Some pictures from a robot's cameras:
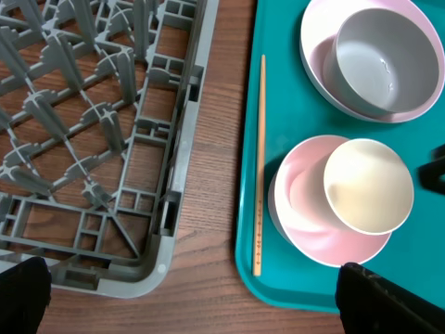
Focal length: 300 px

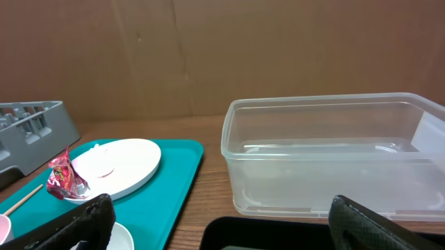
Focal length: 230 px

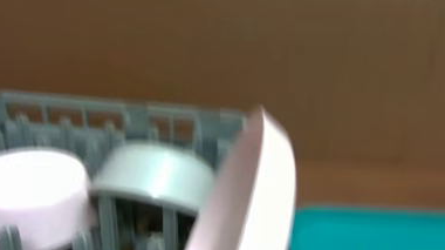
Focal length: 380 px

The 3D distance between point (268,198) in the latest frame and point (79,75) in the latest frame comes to 52.2 centimeters.
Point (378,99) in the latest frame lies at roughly 59.7 centimeters from the camera.
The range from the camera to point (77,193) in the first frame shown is 26.6 centimeters.
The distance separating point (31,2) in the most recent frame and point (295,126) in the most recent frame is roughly 42.0 centimeters.
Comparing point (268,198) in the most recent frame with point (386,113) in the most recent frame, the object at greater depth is point (386,113) in the most recent frame.
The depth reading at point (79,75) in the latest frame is 59.6 centimeters.
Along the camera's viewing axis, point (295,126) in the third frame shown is 61.7 centimeters out.
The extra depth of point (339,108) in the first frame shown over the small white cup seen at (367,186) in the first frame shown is 8.9 centimeters.
